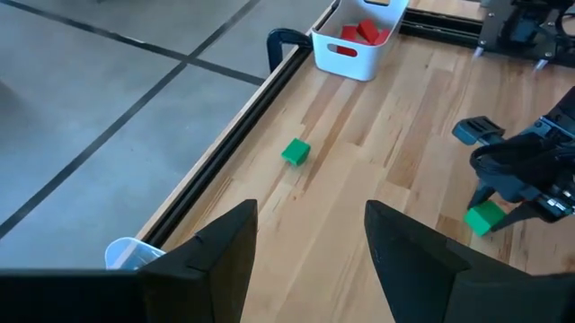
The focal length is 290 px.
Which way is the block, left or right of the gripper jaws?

Right.

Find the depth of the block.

0.358 meters.

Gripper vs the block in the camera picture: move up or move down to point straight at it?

Down.

